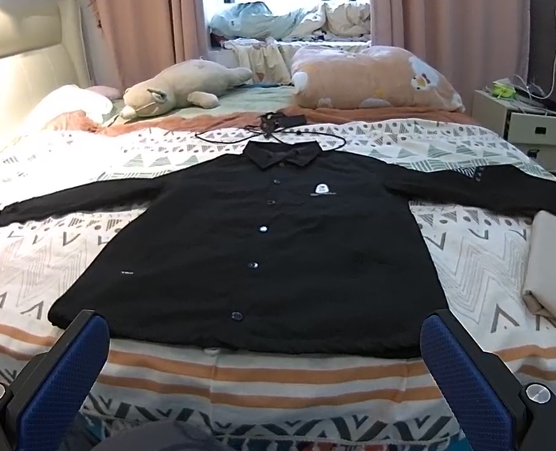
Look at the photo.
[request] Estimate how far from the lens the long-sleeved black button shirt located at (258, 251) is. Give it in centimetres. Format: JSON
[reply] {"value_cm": 54.6}
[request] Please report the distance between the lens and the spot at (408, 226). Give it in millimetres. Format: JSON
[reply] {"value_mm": 576}
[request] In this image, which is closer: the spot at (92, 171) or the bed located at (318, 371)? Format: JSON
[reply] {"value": "bed located at (318, 371)"}
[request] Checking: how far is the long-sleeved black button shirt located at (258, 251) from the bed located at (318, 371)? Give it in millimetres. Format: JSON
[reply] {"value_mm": 220}
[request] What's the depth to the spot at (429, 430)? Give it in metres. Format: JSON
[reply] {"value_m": 0.370}
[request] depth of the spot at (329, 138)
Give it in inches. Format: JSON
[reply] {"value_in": 40.6}
